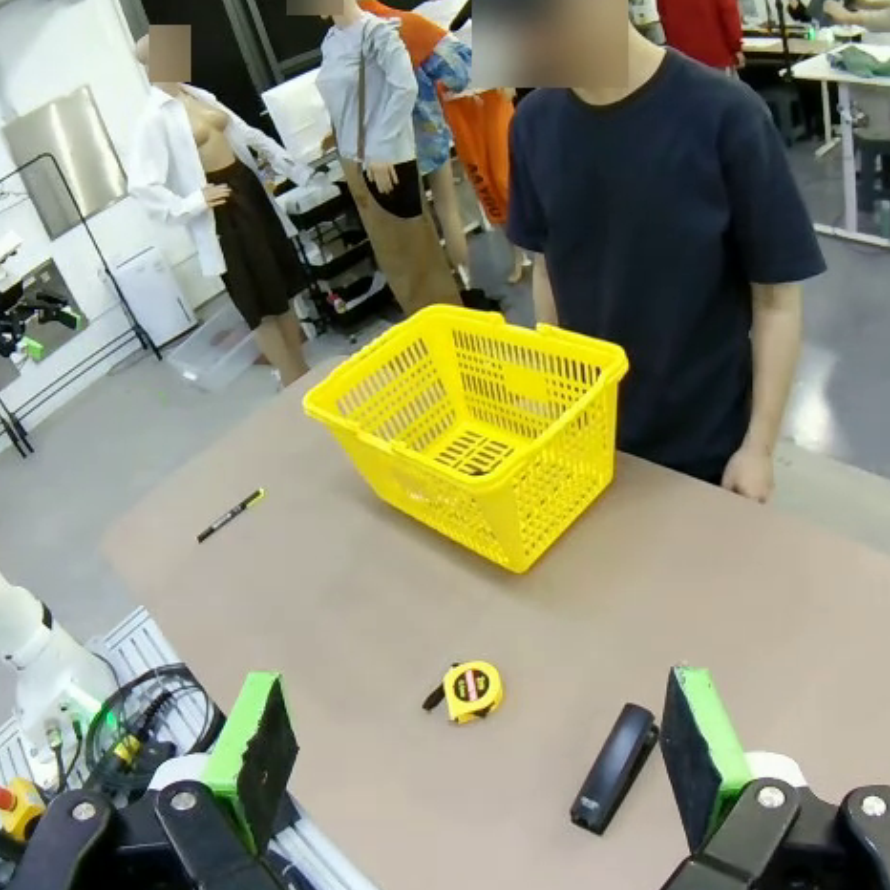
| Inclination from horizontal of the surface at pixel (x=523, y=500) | 79 deg |
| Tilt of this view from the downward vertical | 54 deg |
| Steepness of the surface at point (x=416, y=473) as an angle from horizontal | 81 deg |
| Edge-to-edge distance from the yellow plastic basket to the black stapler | 0.219 m |
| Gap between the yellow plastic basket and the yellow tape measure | 0.111 m |
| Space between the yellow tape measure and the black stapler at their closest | 0.134 m |
